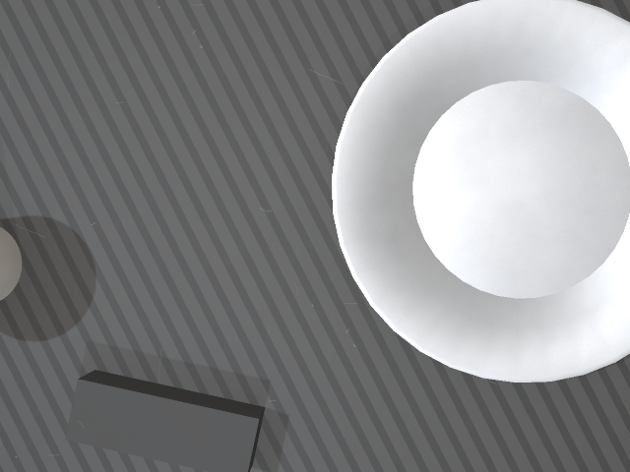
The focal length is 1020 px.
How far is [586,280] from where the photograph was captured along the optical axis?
0.622 meters

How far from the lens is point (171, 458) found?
594 millimetres

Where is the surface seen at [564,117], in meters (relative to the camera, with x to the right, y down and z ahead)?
(0.152, -0.072, 0.623)

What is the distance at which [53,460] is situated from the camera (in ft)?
2.094

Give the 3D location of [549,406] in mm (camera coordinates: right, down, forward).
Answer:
(144, 105, 627)

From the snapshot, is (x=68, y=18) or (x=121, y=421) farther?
(x=68, y=18)

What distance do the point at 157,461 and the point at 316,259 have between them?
0.527ft

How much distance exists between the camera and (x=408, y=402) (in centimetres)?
63.0

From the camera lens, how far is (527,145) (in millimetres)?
624

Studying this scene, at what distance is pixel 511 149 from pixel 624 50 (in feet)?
0.290

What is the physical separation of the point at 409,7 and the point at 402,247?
0.487ft

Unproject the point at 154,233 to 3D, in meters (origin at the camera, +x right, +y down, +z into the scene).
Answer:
(-0.100, -0.002, 0.636)

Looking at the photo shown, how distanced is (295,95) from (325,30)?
0.044 m

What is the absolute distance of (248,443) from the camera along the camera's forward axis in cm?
59.3

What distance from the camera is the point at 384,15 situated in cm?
63.1

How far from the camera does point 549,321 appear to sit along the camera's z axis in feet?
2.028

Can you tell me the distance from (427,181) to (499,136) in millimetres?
52

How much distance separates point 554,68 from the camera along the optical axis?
0.620 m

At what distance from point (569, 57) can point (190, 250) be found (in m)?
0.259
